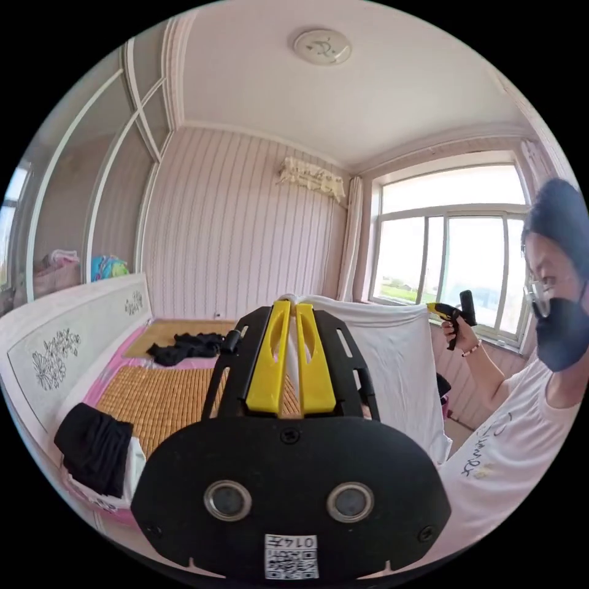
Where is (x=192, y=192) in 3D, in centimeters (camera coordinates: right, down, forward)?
(-119.9, -124.6, 156.1)

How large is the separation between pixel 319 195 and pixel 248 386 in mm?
2749

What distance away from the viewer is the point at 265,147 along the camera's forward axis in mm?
1776

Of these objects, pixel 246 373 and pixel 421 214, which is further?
pixel 421 214

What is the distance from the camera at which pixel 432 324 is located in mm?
1577

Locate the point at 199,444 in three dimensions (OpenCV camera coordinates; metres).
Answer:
(-0.032, 0.047, 0.040)

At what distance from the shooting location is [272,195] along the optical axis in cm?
198.8

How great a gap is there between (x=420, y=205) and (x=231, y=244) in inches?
99.34

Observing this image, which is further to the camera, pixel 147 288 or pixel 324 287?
pixel 324 287

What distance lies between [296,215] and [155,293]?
80.43 inches

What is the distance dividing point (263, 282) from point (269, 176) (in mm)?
1421

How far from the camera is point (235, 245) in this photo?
1.949 m

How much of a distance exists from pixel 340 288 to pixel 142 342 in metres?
2.577

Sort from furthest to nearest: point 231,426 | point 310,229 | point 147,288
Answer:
point 310,229
point 147,288
point 231,426

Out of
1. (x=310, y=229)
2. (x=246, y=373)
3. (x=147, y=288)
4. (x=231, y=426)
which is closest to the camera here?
(x=231, y=426)

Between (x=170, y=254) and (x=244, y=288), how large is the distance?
987 millimetres

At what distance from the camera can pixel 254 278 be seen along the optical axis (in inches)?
84.56

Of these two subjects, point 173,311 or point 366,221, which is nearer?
point 173,311

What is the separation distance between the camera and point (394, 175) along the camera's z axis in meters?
1.888

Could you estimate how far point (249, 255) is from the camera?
2052 mm

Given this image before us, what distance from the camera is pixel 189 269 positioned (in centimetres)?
175.7

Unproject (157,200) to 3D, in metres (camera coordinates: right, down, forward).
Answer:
(-1.577, -1.140, 1.398)

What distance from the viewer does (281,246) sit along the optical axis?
7.263 ft
